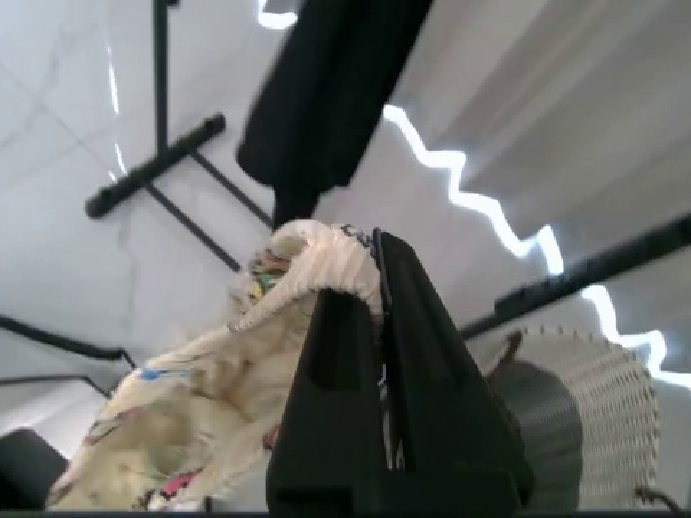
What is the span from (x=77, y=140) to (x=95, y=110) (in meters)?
0.091

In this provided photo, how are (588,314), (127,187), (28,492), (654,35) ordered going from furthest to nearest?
(588,314) > (127,187) > (654,35) > (28,492)

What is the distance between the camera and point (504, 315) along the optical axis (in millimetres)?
704

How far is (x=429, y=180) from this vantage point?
1.275 m

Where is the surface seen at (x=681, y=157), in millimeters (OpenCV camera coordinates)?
(636, -193, 896)

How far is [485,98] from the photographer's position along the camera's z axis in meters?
1.080

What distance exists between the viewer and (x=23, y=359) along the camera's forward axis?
0.848m

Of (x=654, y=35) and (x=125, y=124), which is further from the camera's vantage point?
(x=125, y=124)

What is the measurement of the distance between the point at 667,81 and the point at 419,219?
0.589 meters

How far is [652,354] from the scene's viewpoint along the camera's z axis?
1.223 metres

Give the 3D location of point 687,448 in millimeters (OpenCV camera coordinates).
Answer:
(922, 512, 1277)

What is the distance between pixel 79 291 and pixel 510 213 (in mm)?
1034

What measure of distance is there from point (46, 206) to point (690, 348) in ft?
4.927

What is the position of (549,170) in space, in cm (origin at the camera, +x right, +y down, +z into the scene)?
(47.0, -20.6, 109.3)

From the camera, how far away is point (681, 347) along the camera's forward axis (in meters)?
1.148

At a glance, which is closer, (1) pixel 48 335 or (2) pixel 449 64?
(1) pixel 48 335

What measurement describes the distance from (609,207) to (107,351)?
110.8cm

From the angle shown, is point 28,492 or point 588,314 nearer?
point 28,492

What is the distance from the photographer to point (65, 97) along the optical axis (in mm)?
1034

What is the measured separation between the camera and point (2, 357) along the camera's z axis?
0.839 m

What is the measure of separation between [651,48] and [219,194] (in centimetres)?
89.8

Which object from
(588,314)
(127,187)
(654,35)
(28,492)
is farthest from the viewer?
(588,314)

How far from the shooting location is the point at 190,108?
3.734 feet
